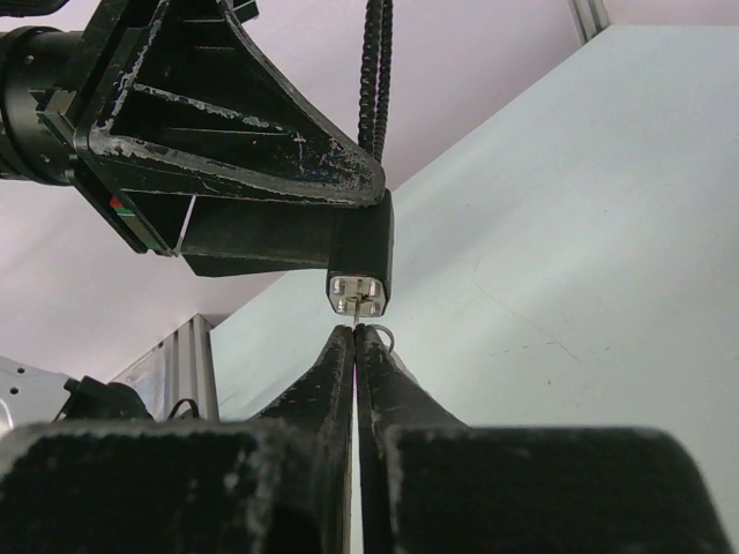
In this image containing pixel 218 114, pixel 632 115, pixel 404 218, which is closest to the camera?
pixel 218 114

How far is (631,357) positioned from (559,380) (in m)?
0.05

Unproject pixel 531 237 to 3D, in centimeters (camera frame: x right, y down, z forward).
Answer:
(15.4, -3.8, 47.6)

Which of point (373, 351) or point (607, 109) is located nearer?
point (373, 351)

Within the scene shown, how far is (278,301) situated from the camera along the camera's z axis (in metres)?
0.65

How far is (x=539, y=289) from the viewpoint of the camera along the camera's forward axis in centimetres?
42.7

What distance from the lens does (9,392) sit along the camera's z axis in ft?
1.25

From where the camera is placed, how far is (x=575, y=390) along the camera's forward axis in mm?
344

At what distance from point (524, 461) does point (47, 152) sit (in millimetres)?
196

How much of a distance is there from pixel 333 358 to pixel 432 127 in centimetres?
68.1

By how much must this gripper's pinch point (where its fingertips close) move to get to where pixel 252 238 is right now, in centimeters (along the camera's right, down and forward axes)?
(-3.9, -3.2, 3.1)

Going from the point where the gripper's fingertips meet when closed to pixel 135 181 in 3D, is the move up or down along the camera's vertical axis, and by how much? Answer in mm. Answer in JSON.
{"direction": "up", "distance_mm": 46}

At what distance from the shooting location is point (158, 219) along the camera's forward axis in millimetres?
172

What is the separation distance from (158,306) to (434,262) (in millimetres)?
432

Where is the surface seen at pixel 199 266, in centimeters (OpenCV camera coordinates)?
(-6.6, -0.4, 19.1)

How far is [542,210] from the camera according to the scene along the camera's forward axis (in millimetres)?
495

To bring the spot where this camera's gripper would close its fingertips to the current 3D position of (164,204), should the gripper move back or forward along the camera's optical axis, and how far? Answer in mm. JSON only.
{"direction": "forward", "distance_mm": 24}

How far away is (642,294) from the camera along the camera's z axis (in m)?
0.37

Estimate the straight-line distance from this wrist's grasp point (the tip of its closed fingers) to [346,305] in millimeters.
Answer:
12

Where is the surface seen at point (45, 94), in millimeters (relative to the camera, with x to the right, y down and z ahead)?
(-107, -61, 161)

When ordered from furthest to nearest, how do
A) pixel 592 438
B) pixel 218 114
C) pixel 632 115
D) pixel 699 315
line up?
pixel 632 115 > pixel 699 315 > pixel 218 114 > pixel 592 438

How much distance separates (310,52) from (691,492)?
688mm

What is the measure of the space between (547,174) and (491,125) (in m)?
0.17

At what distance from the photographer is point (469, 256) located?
0.51m

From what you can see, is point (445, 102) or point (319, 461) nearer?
point (319, 461)

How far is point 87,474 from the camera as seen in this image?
1.27 inches

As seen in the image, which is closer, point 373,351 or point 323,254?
point 373,351
